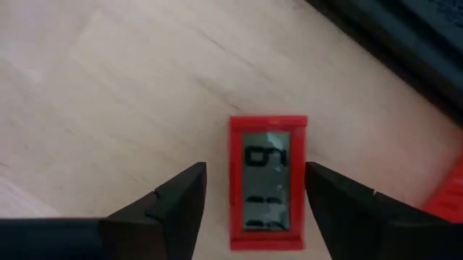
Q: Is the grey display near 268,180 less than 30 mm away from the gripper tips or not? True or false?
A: True.
